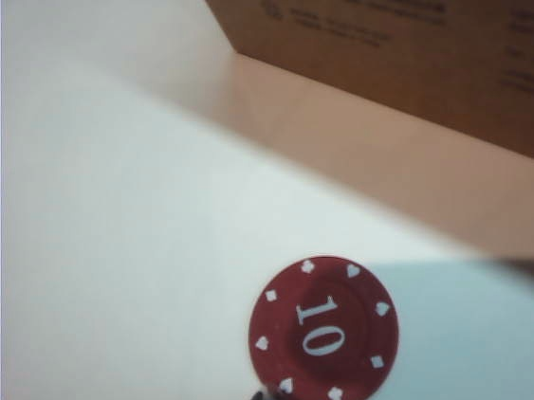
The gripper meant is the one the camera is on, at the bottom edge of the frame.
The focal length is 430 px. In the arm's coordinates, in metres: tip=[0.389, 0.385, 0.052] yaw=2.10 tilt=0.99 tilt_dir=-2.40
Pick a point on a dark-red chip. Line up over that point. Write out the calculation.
Dark-red chip: pixel (322, 334)
Going straight down, the gripper lands at: (287, 395)
Offset right in the image ≈ 0.009 m
Offset up in the image ≈ 0.014 m
Image right, in the arm's axes = (cos(yaw), sin(yaw)) = (cos(2.10), sin(2.10)) = (-0.505, 0.863)
Image up, in the arm's axes = (-sin(yaw), cos(yaw)) = (-0.863, -0.505)
Move = offset right × image right + offset up × image up = 0.009 × (-0.505, 0.863) + 0.014 × (-0.863, -0.505) = (-0.017, 0.001) m
New position = tip + move = (0.389, 0.385) + (-0.017, 0.001) = (0.372, 0.386) m
Distance to move = √((-0.017)² + 0.001²) = 0.017 m
Already lined up (within 0.02 m)? 0.017 < 0.02, so yes
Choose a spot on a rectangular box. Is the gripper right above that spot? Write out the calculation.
Rectangular box: pixel (427, 57)
Going straight down, the gripper lands at: (287, 395)
Offset right in the image ≈ 0.041 m
Offset up in the image ≈ 0.070 m
Image right, in the arm's axes = (cos(yaw), sin(yaw)) = (cos(2.10), sin(2.10)) = (-0.505, 0.863)
Image up, in the arm's axes = (-sin(yaw), cos(yaw)) = (-0.863, -0.505)
Move = offset right × image right + offset up × image up = 0.041 × (-0.505, 0.863) + 0.070 × (-0.863, -0.505) = (-0.081, 0.000) m
New position = tip + move = (0.389, 0.385) + (-0.081, 0.000) = (0.308, 0.385) m
Distance to move = √((-0.081)² + 0.000²) = 0.081 m
Lined up (within 0.02 m)? 0.081 ≥ 0.02, so no
